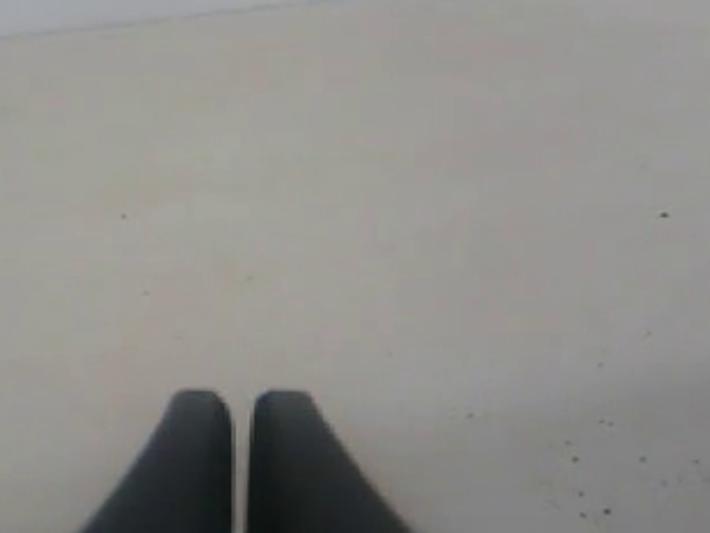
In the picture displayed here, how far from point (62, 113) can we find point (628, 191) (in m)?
0.282

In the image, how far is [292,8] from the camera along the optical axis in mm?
668

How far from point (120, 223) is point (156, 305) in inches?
2.58

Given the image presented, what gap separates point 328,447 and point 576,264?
0.346m

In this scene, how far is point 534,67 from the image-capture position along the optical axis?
0.586m

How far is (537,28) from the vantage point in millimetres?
626

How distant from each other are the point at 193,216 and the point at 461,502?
0.638ft

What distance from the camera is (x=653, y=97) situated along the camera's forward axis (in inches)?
21.82

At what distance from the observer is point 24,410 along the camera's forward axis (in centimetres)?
38.6

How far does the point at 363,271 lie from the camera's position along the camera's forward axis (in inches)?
17.41

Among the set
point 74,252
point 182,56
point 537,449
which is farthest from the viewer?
point 182,56

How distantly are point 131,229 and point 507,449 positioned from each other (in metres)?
0.196

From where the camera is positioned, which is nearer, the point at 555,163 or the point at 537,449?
the point at 537,449

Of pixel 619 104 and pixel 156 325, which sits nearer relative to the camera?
pixel 156 325

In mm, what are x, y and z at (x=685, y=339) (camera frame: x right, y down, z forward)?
(111, 25, 400)

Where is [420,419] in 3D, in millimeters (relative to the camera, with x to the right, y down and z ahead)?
(21, 50, 372)

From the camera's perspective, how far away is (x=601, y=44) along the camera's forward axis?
1.984 ft

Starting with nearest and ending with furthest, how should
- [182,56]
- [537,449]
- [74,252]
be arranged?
[537,449], [74,252], [182,56]

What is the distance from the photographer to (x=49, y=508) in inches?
13.71

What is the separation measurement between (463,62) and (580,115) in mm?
80

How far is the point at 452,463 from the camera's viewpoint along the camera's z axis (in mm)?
356

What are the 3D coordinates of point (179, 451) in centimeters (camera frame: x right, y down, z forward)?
(-1.6, 1.7, 10.1)
